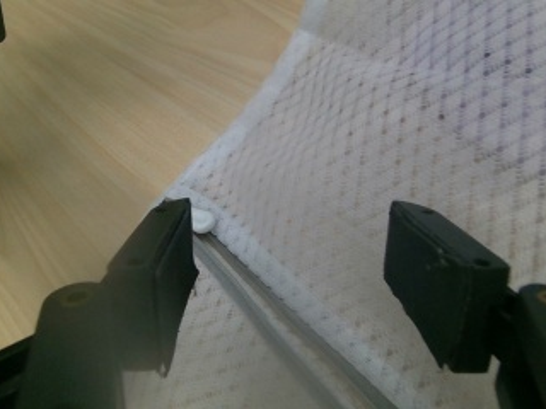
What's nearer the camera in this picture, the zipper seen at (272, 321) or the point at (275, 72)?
Pretty sure it's the zipper seen at (272, 321).
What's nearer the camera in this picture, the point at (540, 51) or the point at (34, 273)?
Pretty sure it's the point at (540, 51).
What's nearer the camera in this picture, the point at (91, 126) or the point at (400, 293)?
Pretty sure it's the point at (400, 293).
